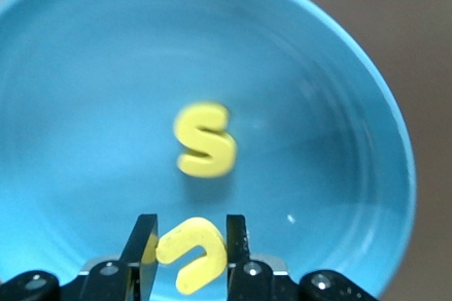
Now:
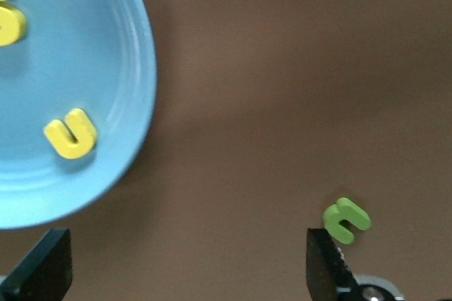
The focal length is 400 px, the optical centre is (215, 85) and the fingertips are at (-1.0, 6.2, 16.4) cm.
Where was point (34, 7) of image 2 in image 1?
[249, 134]
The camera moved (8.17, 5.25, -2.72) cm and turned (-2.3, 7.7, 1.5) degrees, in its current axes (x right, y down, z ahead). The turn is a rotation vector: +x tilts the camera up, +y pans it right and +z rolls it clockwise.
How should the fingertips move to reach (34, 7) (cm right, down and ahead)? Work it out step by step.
Same point in image 1: (249, 134)
Lens distortion: small
Without the rotation = (249, 134) rotated by (2.3, -7.7, -1.5) degrees = (196, 117)
Disparity in x = 196 - 34 = 162 px
Pixels from centre = 196 - 215 = -19 px
Depth = (focal length * move right - pixels from centre * move ahead) / disparity = (400 * 8.17 - (-19) * (-2.72)) / 162 = (3268 - 51.68) / 162 = 3216.32 / 162 = 19.9 cm
Right of the camera = (x - centre x) * depth / focal length = (34 - 215) * 19.9 / 400 = -9.0 cm
Down from the camera = (y - centre y) * depth / focal length = (7 - 85) * 19.9 / 400 = -3.9 cm
From the fingertips = (right, down, depth) - fingertips = (-9.0, -3.9, 19.9) - (-1.0, 6.2, 16.4) = (-8.0, -10.1, 3.5) cm
Would the fingertips close on that exact spot? no
